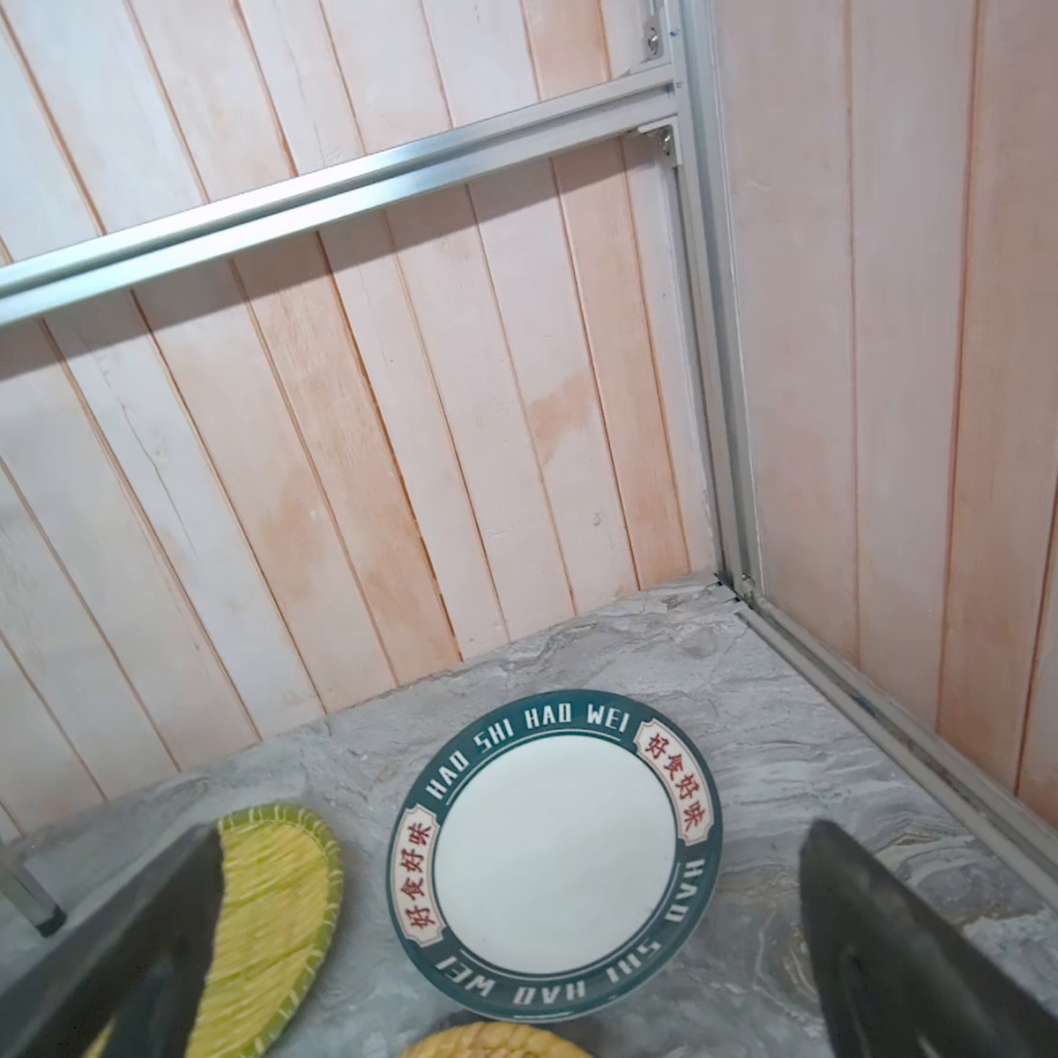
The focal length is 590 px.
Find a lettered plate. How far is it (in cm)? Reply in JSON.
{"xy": [555, 860], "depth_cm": 36.9}
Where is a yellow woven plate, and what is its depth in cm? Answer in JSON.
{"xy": [270, 915], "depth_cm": 38.1}
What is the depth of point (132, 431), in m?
0.470
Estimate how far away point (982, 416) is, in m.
0.310
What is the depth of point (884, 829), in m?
0.334
